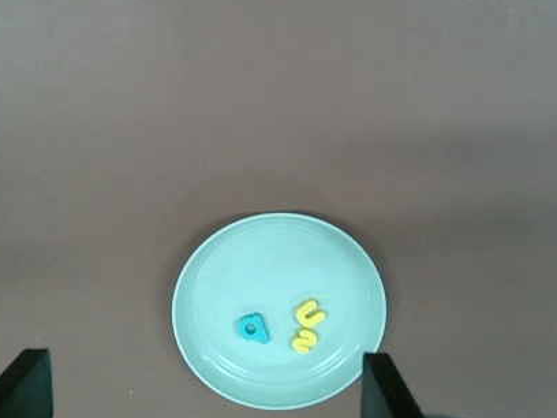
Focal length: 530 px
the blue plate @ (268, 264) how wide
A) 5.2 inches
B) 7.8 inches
B
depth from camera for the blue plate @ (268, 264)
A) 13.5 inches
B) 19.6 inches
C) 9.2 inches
B
